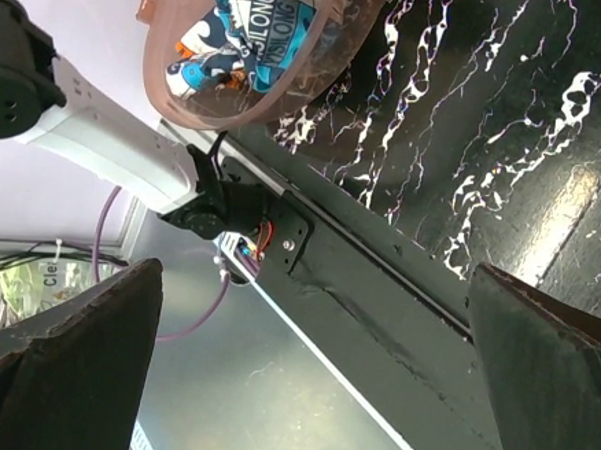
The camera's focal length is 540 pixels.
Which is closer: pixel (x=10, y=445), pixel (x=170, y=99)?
Pixel (x=10, y=445)
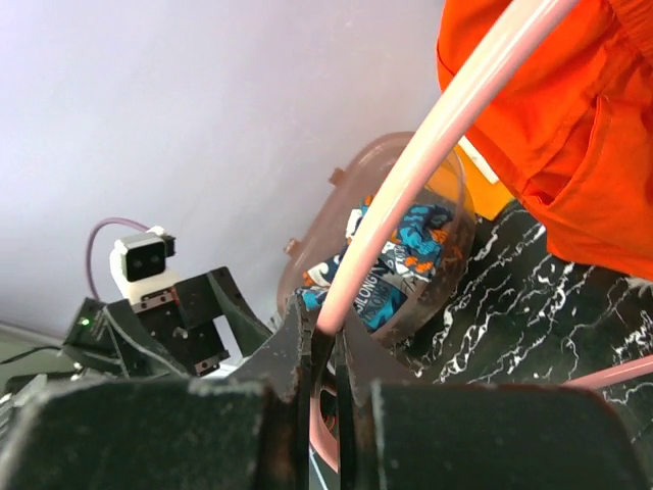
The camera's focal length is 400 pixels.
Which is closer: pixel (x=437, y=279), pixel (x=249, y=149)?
Pixel (x=437, y=279)
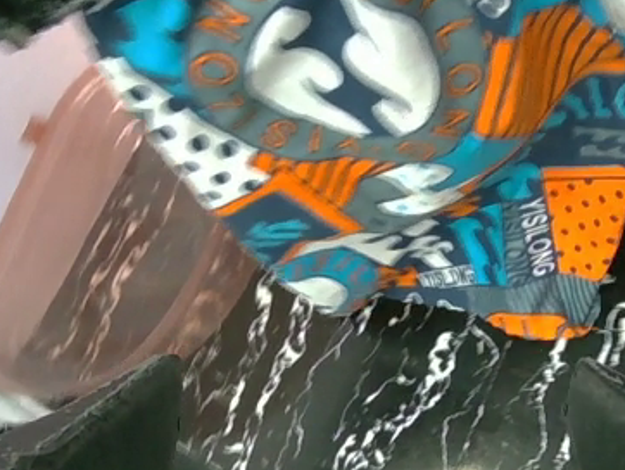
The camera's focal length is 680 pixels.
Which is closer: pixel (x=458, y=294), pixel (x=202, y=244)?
Pixel (x=458, y=294)
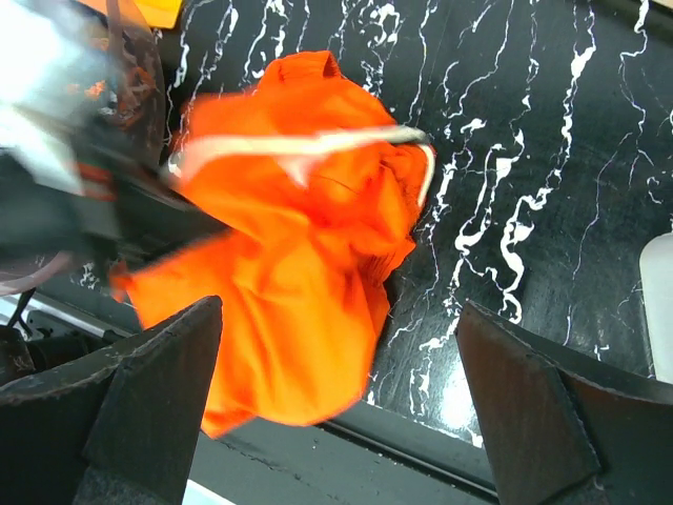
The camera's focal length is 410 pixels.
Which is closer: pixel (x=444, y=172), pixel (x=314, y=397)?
Pixel (x=314, y=397)
